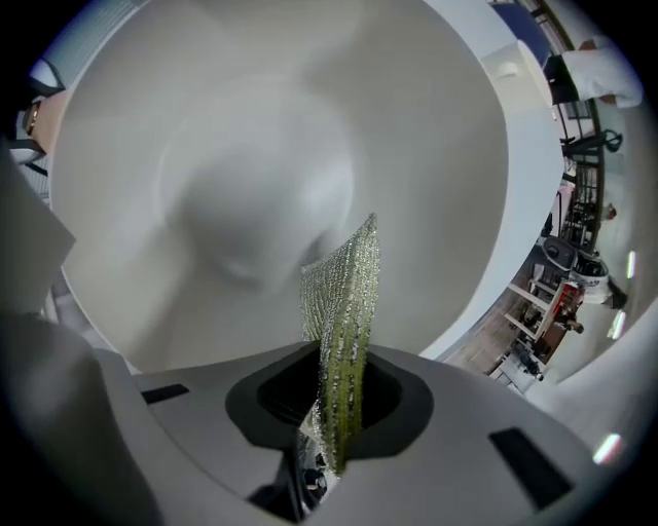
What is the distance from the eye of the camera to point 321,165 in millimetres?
132

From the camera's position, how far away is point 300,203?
0.138 m

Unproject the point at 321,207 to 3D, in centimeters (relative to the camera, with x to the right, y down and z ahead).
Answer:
(-1.1, -5.5, 14.4)

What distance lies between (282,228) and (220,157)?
0.291ft

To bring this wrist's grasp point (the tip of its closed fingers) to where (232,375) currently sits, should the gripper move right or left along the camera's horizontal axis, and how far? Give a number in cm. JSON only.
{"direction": "left", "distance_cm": 3.4}

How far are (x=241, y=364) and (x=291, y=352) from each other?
0.093ft

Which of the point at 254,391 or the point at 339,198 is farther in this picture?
the point at 339,198

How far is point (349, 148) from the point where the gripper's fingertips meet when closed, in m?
0.166

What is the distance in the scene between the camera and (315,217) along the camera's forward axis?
0.476ft

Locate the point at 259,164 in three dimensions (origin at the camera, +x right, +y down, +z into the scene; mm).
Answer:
(-64, -87, 115)

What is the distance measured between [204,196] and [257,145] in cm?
6.8

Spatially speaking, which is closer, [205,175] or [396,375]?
[396,375]

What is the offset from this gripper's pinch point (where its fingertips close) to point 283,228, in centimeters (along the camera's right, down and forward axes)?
(-4.0, -8.6, 3.4)

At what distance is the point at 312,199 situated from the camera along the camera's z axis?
0.459ft

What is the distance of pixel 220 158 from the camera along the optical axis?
105 mm

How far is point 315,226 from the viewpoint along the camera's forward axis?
0.483ft

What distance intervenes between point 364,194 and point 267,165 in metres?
0.093

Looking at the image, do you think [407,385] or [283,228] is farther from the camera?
[283,228]

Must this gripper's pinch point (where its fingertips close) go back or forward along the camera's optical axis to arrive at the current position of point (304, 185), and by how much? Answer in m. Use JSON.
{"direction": "forward", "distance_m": 0.028}

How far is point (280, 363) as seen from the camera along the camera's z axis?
0.067 metres

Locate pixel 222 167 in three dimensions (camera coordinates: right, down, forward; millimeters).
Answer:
(-99, -86, 108)

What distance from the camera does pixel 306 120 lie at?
10.8 cm

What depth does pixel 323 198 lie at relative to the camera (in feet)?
0.466

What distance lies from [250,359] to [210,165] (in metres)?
0.158
